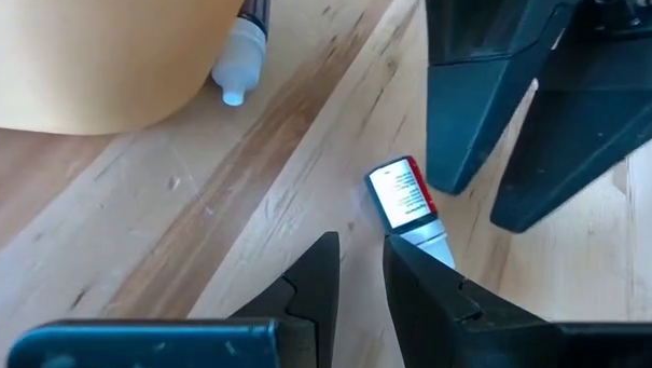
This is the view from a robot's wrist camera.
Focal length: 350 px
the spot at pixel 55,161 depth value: 9 cm
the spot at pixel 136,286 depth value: 9 cm
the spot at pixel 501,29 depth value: 8 cm
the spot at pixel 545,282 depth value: 15 cm
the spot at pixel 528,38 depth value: 8 cm
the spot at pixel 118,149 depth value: 10 cm
